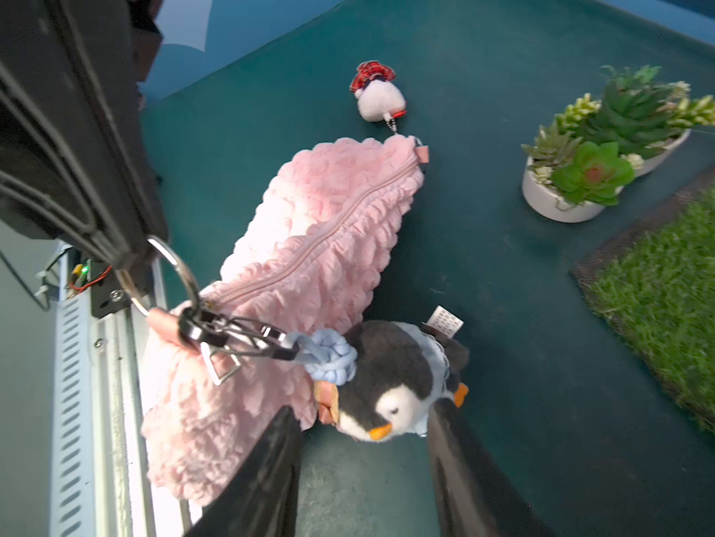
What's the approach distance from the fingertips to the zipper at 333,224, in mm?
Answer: approx. 160 mm
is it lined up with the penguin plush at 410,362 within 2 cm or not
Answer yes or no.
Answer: no
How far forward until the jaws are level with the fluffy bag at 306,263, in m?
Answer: approx. 0.124 m
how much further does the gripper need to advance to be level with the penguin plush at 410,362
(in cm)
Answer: approx. 7.4 cm
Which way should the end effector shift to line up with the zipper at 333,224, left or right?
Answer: left
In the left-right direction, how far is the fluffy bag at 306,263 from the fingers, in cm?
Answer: left by 4.0 cm
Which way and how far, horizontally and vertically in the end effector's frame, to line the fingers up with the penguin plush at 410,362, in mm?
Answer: right by 28 mm and down by 46 mm
